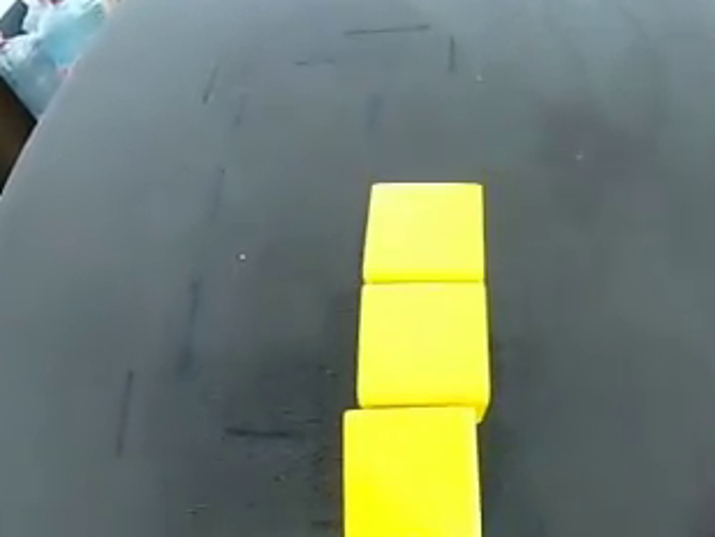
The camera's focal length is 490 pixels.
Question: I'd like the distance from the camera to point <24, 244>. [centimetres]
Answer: 28.4 centimetres

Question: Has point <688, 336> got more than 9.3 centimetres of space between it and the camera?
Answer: yes

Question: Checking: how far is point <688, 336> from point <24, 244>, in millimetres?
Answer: 401 millimetres

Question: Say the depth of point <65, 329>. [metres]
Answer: 0.243 metres

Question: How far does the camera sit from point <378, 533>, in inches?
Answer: 3.6 inches

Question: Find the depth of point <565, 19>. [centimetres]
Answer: 30.5 centimetres

